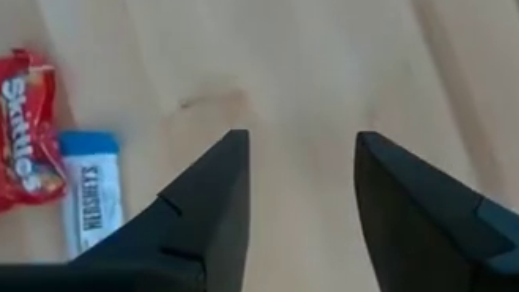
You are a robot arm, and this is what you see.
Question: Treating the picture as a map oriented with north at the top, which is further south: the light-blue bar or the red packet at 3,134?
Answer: the light-blue bar

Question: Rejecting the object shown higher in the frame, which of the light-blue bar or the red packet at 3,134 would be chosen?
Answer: the light-blue bar

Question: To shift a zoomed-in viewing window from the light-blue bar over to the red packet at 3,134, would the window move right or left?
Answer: left

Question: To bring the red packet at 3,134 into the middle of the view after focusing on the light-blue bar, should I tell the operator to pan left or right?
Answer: left

